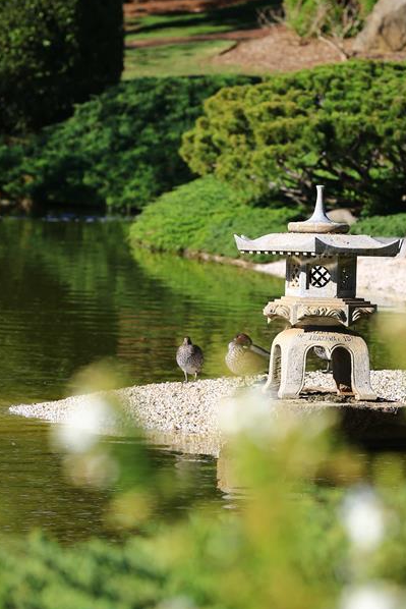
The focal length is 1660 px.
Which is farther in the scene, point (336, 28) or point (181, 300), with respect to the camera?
point (336, 28)

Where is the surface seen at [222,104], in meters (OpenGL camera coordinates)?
(0.34, 3.54, -29.27)

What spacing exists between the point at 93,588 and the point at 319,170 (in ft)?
91.0

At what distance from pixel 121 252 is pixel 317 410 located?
16.6 m

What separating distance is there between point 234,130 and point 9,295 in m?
7.77

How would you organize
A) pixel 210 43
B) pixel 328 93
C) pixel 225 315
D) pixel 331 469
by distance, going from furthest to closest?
pixel 210 43 > pixel 328 93 > pixel 225 315 > pixel 331 469

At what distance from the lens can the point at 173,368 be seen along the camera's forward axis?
1608 cm

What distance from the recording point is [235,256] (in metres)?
27.6

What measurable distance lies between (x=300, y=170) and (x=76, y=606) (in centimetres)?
2476

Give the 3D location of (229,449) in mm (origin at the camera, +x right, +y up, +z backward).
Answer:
(194, -1062, -12146)

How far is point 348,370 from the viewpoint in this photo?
1323cm

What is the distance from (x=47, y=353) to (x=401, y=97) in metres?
12.4

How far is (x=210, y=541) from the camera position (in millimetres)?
4075

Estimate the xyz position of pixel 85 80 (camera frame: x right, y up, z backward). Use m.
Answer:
(-2.84, 5.43, -40.21)

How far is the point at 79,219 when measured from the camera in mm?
34626

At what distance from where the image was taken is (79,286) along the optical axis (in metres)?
23.3

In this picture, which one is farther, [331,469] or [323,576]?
[331,469]

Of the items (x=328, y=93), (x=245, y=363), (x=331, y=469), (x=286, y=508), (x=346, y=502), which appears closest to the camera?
(x=286, y=508)

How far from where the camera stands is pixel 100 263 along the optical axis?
86.9 ft

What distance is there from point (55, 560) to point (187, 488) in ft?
20.8

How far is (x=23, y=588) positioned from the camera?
4.08m

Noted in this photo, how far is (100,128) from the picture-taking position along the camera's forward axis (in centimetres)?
3713

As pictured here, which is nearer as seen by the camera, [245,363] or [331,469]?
[331,469]
